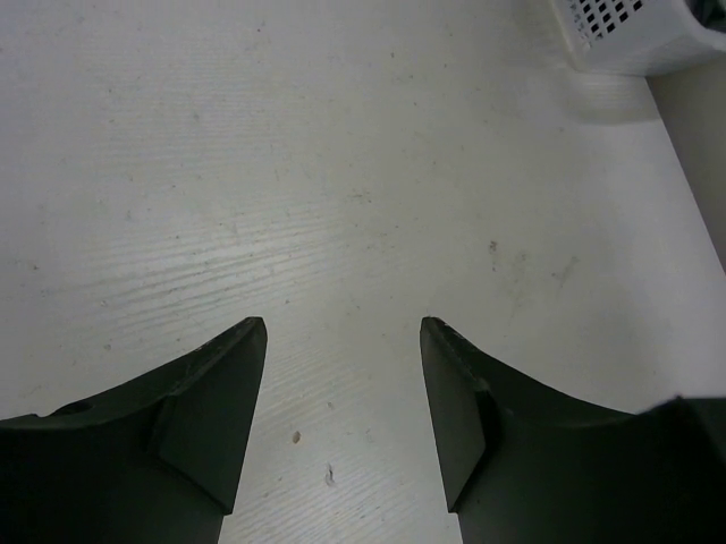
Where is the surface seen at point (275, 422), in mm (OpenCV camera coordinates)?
(-40, 72, 221)

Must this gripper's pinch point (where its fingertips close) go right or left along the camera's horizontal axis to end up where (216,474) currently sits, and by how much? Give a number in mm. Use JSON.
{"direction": "left", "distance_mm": 27}

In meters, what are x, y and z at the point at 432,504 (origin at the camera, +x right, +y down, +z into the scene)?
(0.045, 0.132, 0.255)

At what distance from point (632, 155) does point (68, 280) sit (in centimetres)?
53.1

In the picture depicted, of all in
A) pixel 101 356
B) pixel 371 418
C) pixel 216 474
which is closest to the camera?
pixel 216 474

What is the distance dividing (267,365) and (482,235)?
0.620 feet

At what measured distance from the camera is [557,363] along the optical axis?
0.338 m

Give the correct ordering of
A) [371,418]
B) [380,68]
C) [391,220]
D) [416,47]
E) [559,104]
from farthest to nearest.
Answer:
1. [559,104]
2. [416,47]
3. [380,68]
4. [391,220]
5. [371,418]

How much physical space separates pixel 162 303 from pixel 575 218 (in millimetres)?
350

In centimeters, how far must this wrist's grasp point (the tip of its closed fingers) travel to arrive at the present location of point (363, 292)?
11.5

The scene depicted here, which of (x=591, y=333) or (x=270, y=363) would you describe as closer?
(x=270, y=363)

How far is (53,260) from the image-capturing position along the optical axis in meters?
0.189

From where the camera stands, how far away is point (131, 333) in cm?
19.7

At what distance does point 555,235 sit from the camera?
1.223ft

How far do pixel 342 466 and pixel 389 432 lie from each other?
0.035 m

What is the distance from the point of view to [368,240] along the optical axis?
0.900ft

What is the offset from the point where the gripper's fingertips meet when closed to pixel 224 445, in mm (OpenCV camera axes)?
(-27, 24, -42)

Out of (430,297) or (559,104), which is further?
(559,104)

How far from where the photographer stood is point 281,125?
26.2cm

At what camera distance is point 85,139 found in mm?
206

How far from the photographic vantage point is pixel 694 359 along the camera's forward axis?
17.50 inches

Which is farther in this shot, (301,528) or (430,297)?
(430,297)

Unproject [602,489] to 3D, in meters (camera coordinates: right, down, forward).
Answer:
(0.026, 0.022, 0.046)

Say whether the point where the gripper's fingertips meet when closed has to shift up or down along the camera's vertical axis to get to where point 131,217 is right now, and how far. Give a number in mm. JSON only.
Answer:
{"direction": "up", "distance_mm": 46}

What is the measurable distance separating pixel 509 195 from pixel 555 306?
9.6 centimetres

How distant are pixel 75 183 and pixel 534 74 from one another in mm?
397

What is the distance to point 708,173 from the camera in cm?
55.1
